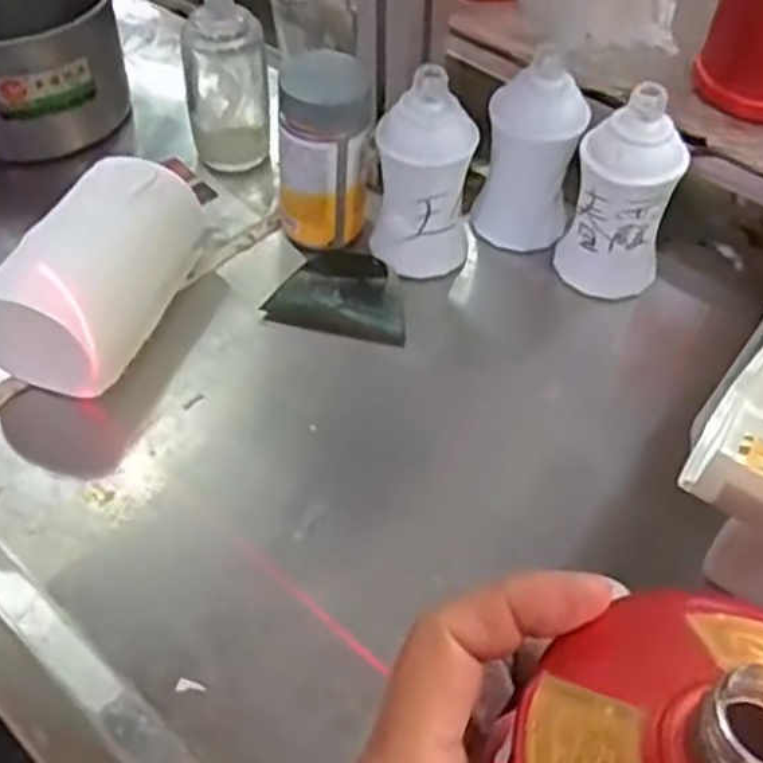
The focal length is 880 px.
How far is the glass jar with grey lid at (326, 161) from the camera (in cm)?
51.7
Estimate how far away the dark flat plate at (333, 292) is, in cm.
51.8
